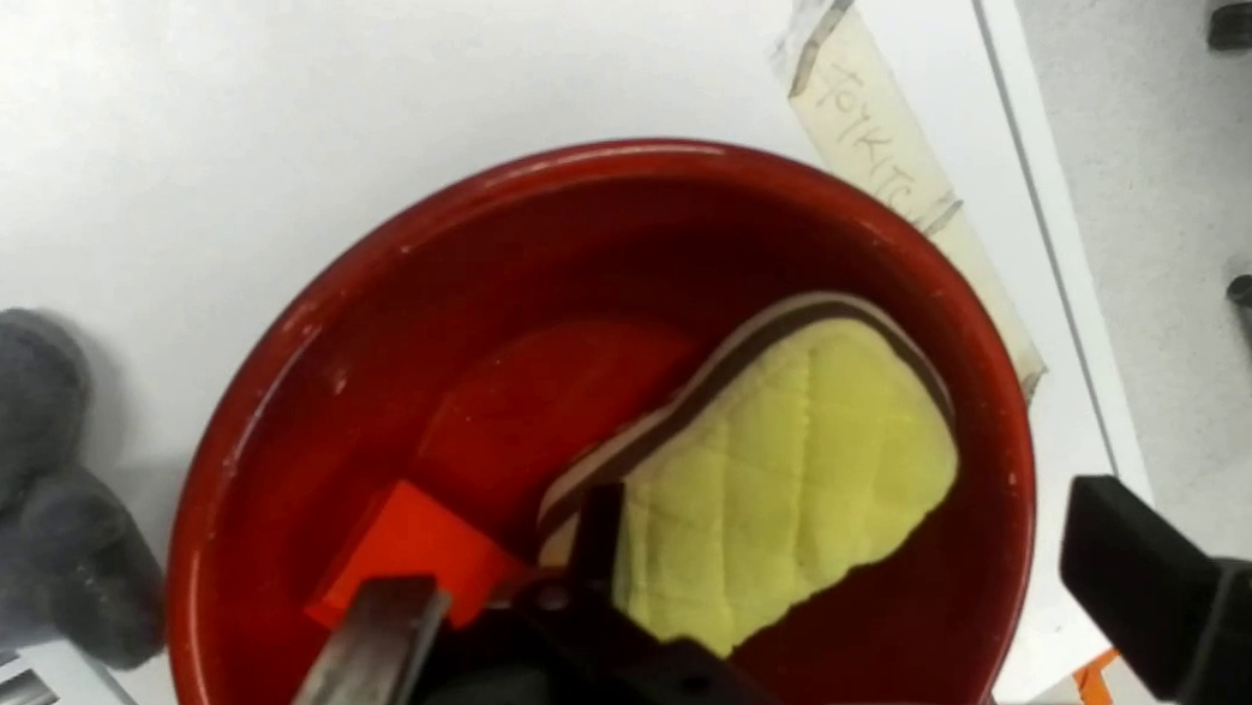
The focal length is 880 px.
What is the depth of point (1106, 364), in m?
0.240
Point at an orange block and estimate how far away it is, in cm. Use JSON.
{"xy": [407, 550], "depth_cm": 17.1}
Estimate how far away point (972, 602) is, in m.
0.185
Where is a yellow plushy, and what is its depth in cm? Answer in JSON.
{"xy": [794, 436], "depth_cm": 15.5}
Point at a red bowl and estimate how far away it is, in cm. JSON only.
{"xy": [601, 167], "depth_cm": 13.9}
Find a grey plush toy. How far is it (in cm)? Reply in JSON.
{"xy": [25, 499], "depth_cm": 14.7}
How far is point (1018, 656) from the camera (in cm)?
26.2
